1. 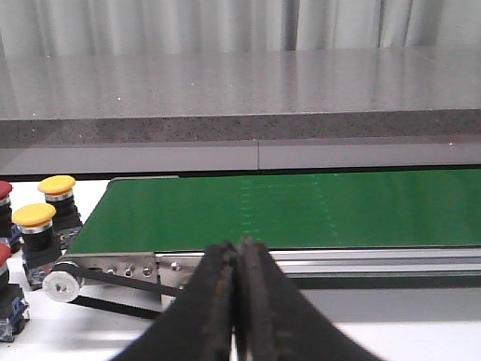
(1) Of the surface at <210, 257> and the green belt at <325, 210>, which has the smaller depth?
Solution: The surface at <210, 257>.
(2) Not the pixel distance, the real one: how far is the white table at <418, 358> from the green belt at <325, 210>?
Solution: 14.1 cm.
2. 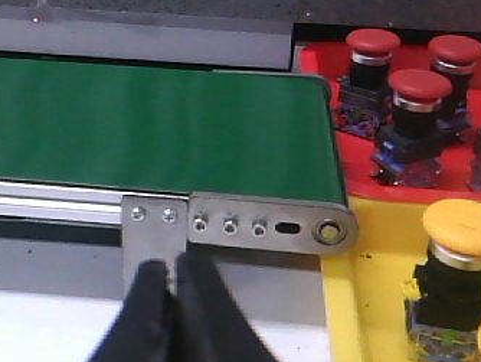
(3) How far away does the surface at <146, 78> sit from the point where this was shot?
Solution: 45.5 cm.
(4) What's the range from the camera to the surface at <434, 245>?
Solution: 33.4 cm.
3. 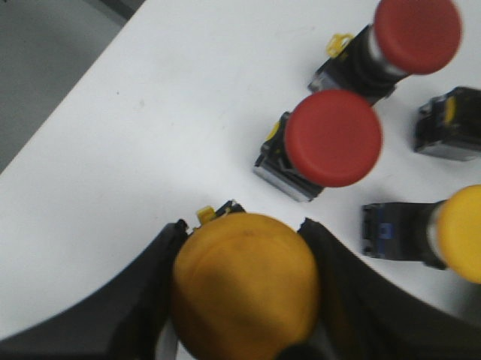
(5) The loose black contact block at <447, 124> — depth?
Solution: 19.2 cm.
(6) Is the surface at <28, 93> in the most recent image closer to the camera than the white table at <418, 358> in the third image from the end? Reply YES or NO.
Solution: NO.
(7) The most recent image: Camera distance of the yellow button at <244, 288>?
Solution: 9.1 cm.
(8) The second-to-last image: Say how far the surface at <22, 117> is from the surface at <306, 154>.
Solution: 16.3 cm.
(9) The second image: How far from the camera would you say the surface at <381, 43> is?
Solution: 51.2 cm.
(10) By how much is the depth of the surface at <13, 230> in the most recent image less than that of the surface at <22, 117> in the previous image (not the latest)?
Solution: 20.7 cm.
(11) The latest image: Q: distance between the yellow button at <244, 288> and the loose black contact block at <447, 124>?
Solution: 15.4 cm.
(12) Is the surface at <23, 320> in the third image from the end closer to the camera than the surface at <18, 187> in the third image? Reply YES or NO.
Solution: NO.
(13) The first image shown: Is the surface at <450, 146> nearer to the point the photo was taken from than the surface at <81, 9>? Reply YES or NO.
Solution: YES.
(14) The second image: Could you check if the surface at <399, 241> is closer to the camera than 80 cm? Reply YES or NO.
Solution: YES.
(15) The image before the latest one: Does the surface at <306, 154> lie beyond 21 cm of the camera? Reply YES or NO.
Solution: YES.
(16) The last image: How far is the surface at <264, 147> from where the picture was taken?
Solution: 17.3 cm.
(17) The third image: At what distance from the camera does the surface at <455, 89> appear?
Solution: 18.9 cm.
